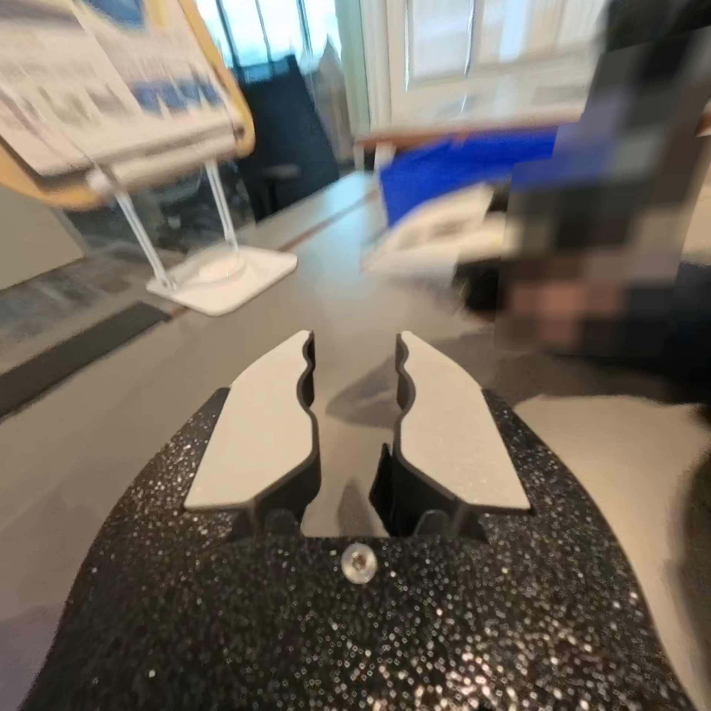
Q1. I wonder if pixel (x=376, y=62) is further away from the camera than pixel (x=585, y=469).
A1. Yep.

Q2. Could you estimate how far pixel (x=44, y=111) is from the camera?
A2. 28.5 cm.

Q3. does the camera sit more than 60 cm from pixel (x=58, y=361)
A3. Nope.

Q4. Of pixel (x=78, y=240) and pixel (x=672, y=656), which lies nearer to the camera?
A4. Pixel (x=672, y=656).

